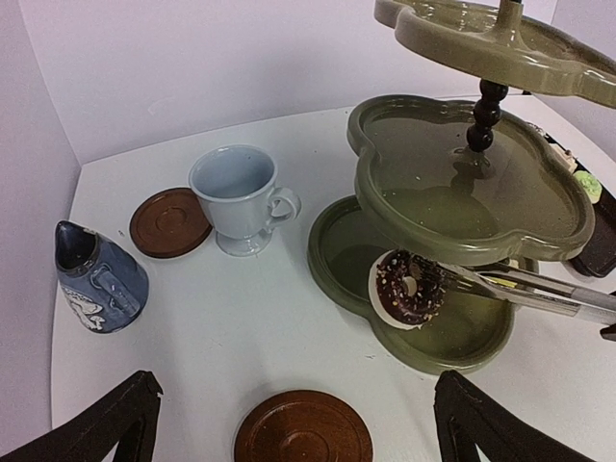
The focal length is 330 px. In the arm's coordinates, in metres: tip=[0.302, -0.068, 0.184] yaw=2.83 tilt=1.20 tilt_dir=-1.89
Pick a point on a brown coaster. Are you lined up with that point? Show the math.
Brown coaster: pixel (295, 425)
Going straight down, the gripper lands at: (295, 443)
Gap right in the picture ≈ 0.000 m
Gap up in the picture ≈ 0.015 m
Picture right, in the arm's axes = (cos(yaw), sin(yaw)) = (cos(2.83), sin(2.83)) = (-0.952, 0.307)
Picture up, in the arm's axes = (-sin(yaw), cos(yaw)) = (-0.307, -0.952)
Move = gap right × picture right + gap up × picture up = 0.000 × (-0.952, 0.307) + 0.015 × (-0.307, -0.952) = (-0.005, -0.014) m
New position = tip + move = (0.302, -0.068) + (-0.005, -0.014) = (0.297, -0.082) m
Distance to move = √((-0.005)² + (-0.014)²) = 0.015 m
Lined up (within 0.02 m)? 0.015 < 0.02, so yes
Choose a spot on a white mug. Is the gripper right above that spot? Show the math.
White mug: pixel (232, 180)
Going straight down, the gripper lands at: (295, 443)
Gap right in the picture ≈ -0.071 m
Gap up in the picture ≈ 0.248 m
Picture right, in the arm's axes = (cos(yaw), sin(yaw)) = (cos(2.83), sin(2.83)) = (-0.952, 0.307)
Picture up, in the arm's axes = (-sin(yaw), cos(yaw)) = (-0.307, -0.952)
Move = gap right × picture right + gap up × picture up = -0.071 × (-0.952, 0.307) + 0.248 × (-0.307, -0.952) = (-0.009, -0.258) m
New position = tip + move = (0.302, -0.068) + (-0.009, -0.258) = (0.293, -0.326) m
Distance to move = √((-0.009)² + (-0.258)²) = 0.258 m
Lined up (within 0.02 m)? 0.258 ≥ 0.02, so no
